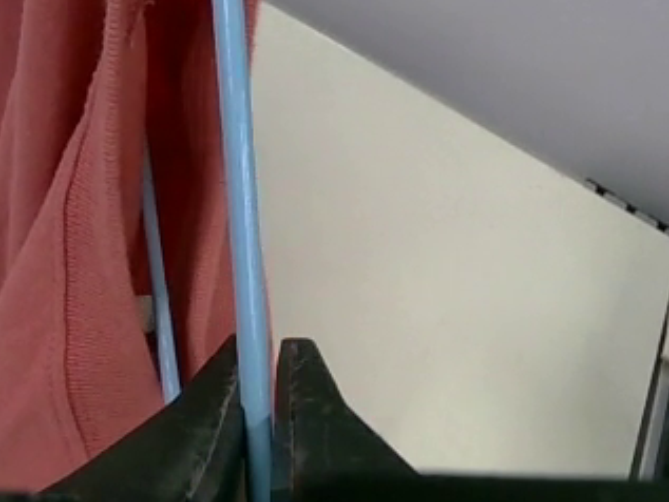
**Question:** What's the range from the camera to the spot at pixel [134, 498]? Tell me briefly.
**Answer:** Depth: 75 mm.

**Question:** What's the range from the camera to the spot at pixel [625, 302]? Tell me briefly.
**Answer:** Depth: 614 mm.

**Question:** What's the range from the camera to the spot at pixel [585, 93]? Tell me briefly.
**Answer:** Depth: 692 mm.

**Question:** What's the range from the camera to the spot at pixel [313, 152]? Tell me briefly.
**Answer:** Depth: 604 mm.

